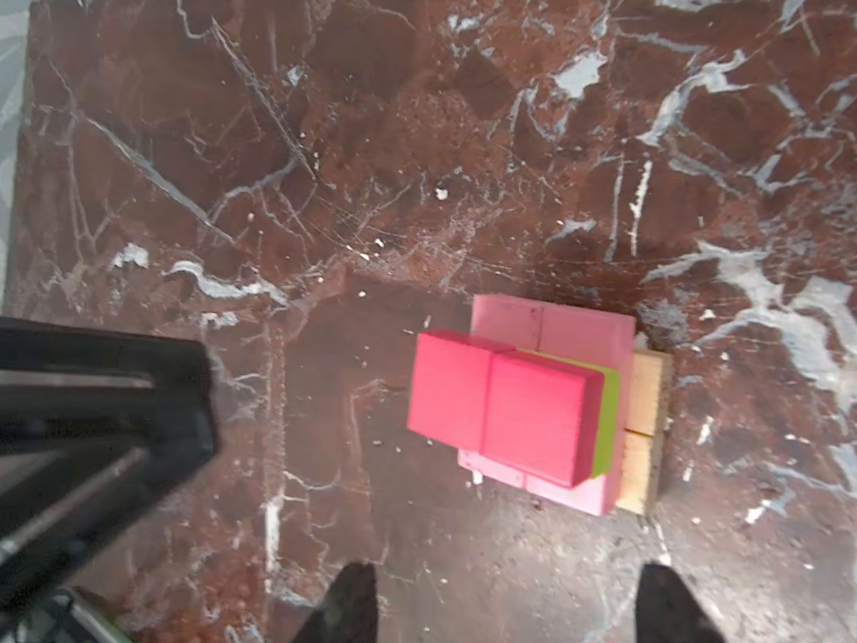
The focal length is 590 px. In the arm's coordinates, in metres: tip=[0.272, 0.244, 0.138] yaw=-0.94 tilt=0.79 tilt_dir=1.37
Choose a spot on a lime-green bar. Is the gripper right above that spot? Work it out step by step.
Lime-green bar: at (608, 424)
Going straight down, the gripper lands at: (705, 438)
Error right in the picture ~ -0.020 m
Error up in the picture ~ 0.008 m
Picture right, in the arm's axes = (cos(yaw), sin(yaw)) = (cos(-0.94), sin(-0.94)) = (0.590, -0.808)
Picture up, in the arm's axes = (-sin(yaw), cos(yaw)) = (0.808, 0.590)
Move = error right * picture right + error up * picture up = -0.020 * (0.590, -0.808) + 0.008 * (0.808, 0.590) = (-0.005, 0.021) m
New position = tip + move = (0.272, 0.244) + (-0.005, 0.021) = (0.267, 0.265) m
Distance to move = sqrt((-0.005)**2 + 0.021**2) = 0.022 m
Lined up (within 0.02 m)? 0.022 >= 0.02, so no
